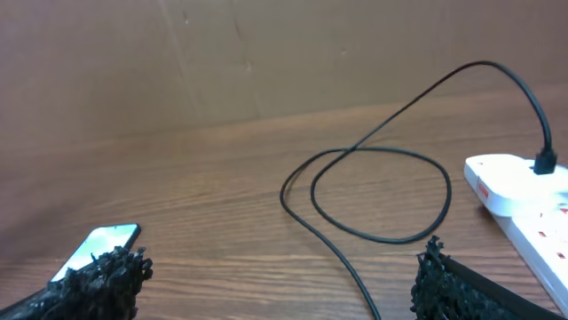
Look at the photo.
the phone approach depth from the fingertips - 9.2 inches
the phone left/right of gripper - left
